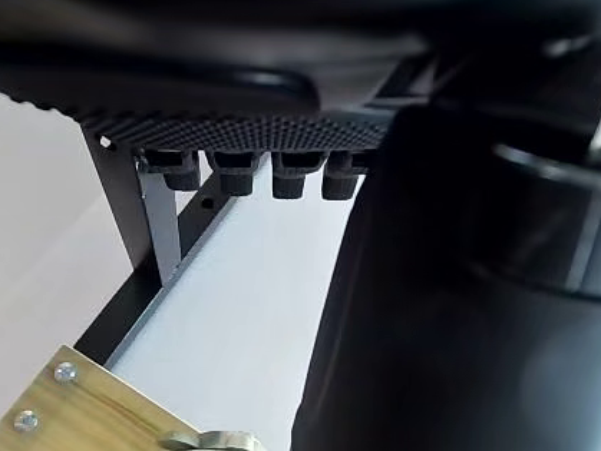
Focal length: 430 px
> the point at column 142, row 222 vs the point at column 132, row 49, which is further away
point at column 142, row 222
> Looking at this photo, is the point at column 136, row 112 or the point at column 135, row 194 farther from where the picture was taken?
point at column 135, row 194
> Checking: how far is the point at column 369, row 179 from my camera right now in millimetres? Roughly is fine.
59
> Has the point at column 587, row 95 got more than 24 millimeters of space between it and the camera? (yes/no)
Yes.
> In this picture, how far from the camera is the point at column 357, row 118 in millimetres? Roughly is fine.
64
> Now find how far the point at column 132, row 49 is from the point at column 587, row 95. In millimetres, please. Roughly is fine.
49
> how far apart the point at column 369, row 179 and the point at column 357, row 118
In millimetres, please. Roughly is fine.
11
